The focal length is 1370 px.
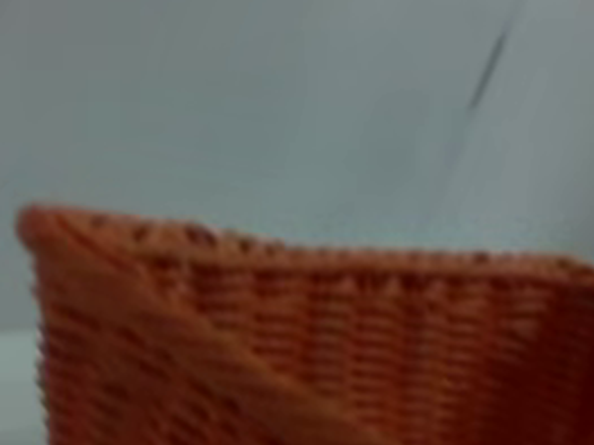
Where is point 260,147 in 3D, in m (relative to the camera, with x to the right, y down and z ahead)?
(-0.013, -0.027, 0.502)

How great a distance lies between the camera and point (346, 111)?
1.747 feet

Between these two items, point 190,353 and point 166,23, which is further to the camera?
point 166,23

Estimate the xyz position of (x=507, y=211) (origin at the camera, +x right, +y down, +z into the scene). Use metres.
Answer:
(0.096, -0.005, 0.660)

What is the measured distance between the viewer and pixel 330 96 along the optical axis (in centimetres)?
52.0

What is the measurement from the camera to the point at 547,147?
2.180ft

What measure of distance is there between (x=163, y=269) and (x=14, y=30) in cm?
12.0

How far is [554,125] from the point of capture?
2.172 ft

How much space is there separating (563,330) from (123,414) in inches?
7.63

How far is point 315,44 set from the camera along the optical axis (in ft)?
1.641

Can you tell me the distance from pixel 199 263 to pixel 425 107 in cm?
27.5

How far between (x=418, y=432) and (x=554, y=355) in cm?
5.2

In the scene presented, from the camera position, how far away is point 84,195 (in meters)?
0.442

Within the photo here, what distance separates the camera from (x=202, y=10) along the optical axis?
0.449m

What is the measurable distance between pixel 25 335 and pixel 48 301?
186 mm

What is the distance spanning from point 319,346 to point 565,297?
10.0cm

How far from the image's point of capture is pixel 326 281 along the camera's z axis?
0.352m

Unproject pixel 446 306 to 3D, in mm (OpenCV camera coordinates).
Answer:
(42, 24, 395)

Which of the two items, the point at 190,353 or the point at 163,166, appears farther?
the point at 163,166

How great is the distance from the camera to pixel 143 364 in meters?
0.260
